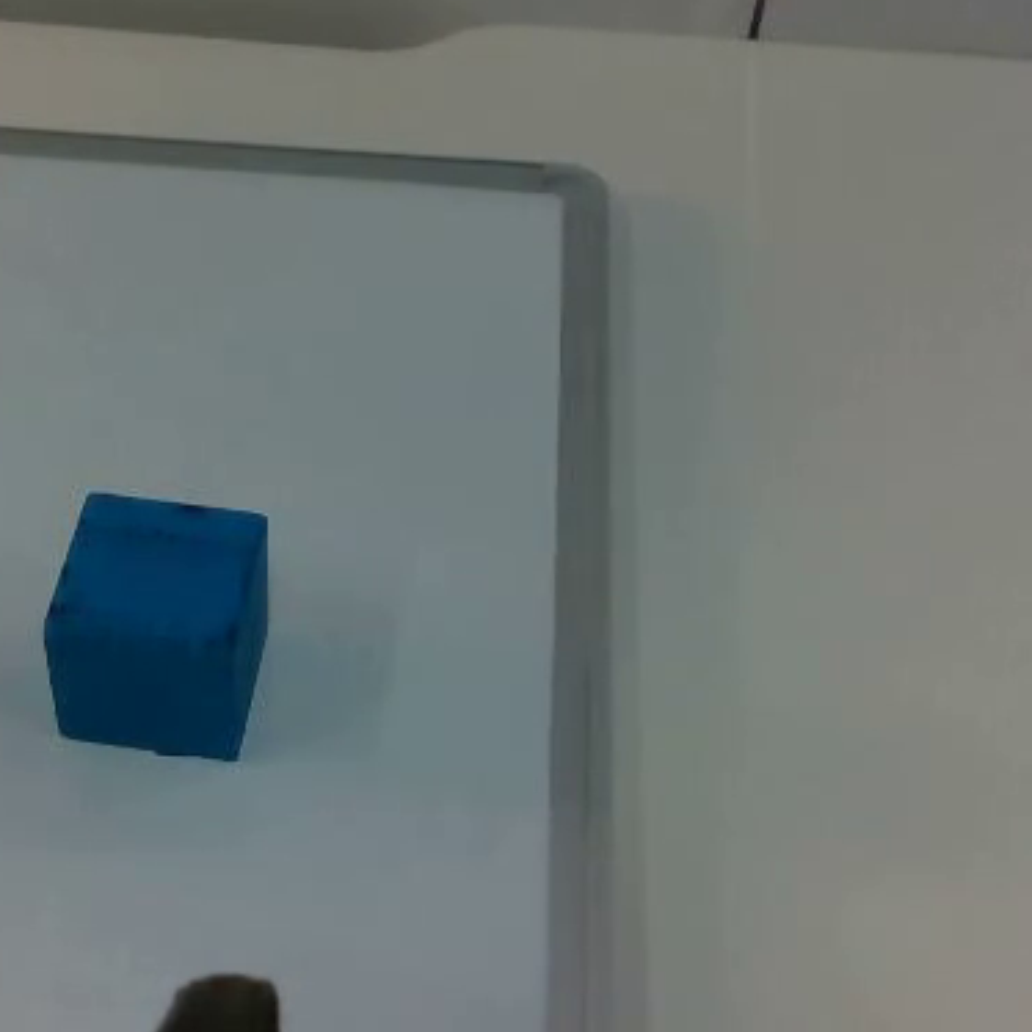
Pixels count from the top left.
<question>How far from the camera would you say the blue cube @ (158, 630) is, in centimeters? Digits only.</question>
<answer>41.7</answer>
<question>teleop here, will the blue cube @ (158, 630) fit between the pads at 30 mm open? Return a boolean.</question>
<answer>False</answer>
